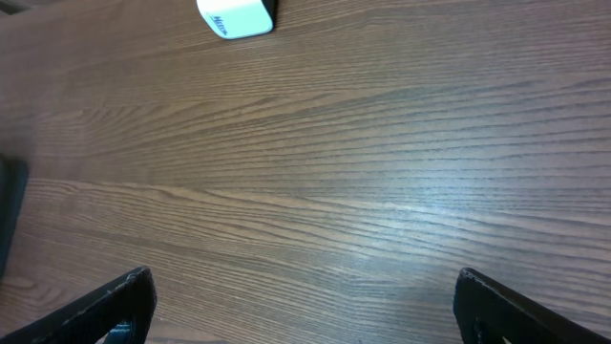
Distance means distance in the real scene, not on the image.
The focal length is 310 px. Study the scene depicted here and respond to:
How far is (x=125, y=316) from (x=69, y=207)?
0.52 metres

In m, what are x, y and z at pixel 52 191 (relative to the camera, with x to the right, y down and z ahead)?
(-0.417, 0.035, 0.513)

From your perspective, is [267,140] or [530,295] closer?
[530,295]

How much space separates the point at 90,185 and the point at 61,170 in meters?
0.09

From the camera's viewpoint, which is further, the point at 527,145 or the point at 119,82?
the point at 119,82

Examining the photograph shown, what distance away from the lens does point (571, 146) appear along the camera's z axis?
10.09 inches

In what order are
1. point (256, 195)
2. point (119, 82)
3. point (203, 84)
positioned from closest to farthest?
point (256, 195) < point (203, 84) < point (119, 82)

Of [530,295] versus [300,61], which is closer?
[530,295]

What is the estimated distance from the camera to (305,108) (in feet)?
1.19

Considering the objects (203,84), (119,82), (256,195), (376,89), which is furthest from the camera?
(119,82)

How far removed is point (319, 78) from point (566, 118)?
9.39 inches

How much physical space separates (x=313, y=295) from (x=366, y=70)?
24.7 cm

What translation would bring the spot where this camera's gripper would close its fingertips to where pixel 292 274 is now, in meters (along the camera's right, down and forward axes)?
(-0.010, 0.074, 0.230)

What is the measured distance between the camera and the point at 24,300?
481 millimetres

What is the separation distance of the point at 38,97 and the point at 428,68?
700mm

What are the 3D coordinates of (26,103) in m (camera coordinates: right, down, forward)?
(-0.547, -0.133, 0.607)

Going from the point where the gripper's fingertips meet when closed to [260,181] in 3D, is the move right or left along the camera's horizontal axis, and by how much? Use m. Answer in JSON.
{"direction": "left", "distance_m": 0.050}

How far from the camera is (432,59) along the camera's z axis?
1.041 ft

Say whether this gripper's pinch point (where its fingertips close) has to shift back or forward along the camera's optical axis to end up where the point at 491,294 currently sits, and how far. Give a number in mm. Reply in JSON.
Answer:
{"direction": "back", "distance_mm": 19}

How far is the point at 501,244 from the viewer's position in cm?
26.0

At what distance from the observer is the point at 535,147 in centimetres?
26.6

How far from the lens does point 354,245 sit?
0.31 m

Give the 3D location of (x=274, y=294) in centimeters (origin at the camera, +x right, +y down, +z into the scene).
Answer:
(-3.0, 13.1, 32.7)

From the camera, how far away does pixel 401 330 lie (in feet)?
0.90

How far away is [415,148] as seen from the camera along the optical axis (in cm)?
30.5

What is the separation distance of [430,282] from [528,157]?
139 millimetres

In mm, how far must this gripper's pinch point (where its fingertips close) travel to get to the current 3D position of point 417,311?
225
